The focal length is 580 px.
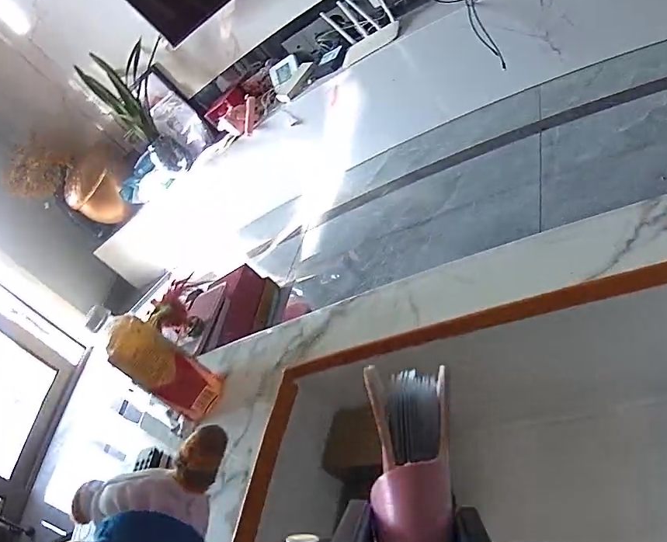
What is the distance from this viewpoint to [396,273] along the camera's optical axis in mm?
1341

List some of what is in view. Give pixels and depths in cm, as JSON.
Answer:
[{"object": "brown case", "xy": [352, 441], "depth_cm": 37.4}, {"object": "pink wallet", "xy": [410, 480], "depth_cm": 11.0}]

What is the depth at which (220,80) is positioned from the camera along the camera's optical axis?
2043 mm

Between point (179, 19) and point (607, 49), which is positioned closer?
point (607, 49)

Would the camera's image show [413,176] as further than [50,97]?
No

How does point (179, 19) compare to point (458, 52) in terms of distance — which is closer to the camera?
point (458, 52)

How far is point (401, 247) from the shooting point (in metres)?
1.402

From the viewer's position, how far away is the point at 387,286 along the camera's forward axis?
579 millimetres

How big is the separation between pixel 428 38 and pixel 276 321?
2.929 ft

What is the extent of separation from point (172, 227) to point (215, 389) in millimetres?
1728

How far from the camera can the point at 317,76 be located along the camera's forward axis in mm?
1751

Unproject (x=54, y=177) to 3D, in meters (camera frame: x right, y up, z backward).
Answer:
(-1.206, 0.445, -2.295)

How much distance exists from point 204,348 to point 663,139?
0.973 m

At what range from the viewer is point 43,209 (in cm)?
248.8

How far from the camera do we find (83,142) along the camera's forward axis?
2.342 meters

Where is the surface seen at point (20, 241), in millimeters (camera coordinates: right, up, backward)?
(-1428, 191, -2381)

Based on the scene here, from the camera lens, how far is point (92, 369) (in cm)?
245.2

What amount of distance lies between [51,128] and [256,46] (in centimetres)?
106.7
